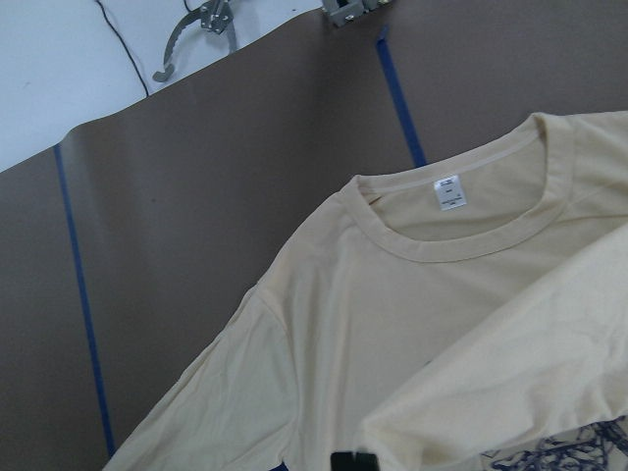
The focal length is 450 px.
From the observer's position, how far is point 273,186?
1.440 feet

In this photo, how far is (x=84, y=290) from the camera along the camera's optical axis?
1.679 feet

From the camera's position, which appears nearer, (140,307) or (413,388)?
(413,388)

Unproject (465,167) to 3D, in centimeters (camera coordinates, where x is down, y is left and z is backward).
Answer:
(-5.5, -12.4, -37.5)

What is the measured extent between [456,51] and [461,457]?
314 millimetres

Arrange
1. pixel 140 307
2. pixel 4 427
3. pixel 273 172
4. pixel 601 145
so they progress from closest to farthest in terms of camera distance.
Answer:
pixel 601 145
pixel 273 172
pixel 140 307
pixel 4 427

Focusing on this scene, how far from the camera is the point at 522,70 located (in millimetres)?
367

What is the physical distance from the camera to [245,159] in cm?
45.2

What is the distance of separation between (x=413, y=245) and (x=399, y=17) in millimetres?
206

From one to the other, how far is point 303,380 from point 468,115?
27.0 cm

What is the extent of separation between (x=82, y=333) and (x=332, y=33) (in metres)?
0.416

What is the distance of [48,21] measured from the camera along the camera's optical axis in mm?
723

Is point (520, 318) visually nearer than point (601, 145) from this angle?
Yes

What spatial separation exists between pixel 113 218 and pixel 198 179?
0.117 metres

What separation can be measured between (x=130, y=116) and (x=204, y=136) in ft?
0.343

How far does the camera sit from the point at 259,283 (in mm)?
430

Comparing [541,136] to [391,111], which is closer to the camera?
[541,136]

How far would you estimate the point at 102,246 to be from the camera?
19.98 inches

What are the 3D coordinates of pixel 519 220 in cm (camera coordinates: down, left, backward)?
(-1.1, -16.1, -35.7)

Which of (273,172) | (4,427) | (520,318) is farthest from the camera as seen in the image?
(4,427)

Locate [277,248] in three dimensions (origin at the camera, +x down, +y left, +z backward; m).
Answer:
(0.014, 0.036, -0.433)

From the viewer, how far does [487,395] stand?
0.795ft

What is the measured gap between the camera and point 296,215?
429 mm
